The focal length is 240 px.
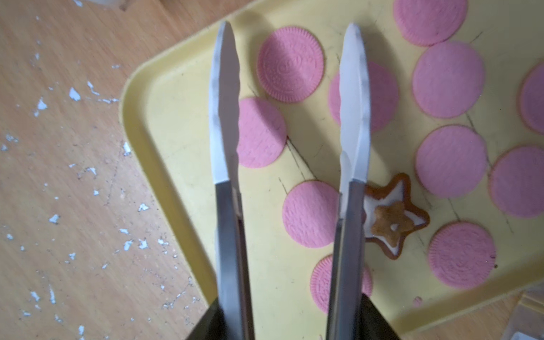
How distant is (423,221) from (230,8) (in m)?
0.17

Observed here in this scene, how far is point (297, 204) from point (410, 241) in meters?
0.08

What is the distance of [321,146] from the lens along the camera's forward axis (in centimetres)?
15.7

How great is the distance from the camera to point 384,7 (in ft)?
0.47

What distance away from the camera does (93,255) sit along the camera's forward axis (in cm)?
18.6

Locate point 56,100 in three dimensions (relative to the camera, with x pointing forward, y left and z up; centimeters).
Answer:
(17.6, 14.9, 4.5)

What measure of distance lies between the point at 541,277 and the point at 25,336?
374 millimetres

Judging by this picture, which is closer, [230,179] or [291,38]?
[230,179]

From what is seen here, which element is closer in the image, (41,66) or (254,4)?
(254,4)

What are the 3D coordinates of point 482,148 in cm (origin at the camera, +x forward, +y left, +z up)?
(14.5, -13.4, 1.2)

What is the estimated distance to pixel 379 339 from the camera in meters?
0.07

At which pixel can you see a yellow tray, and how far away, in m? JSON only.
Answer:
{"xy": [175, 125], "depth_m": 0.166}

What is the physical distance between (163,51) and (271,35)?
7.3 centimetres

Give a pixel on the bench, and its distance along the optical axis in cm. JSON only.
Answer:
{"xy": [31, 144], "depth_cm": 18.1}

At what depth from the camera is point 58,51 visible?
17.2 cm

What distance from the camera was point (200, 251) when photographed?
6.81 inches

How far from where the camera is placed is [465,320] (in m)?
0.16

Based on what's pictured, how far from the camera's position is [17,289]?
19.5 cm

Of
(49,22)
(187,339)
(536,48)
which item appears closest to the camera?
(187,339)

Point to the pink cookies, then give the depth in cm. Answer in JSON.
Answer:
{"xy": [290, 64], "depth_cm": 15.3}

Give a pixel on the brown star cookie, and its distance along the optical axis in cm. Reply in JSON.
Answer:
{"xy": [392, 218], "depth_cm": 14.0}
